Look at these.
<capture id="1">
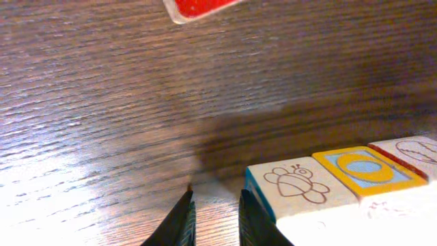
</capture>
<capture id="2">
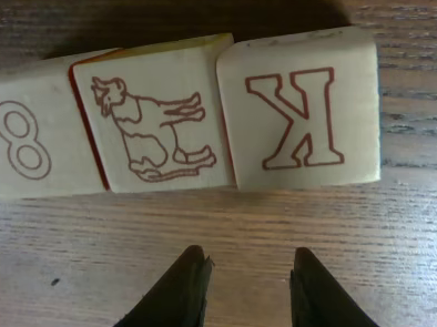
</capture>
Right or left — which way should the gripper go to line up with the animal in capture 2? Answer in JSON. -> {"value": "left"}
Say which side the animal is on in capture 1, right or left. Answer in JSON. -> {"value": "right"}
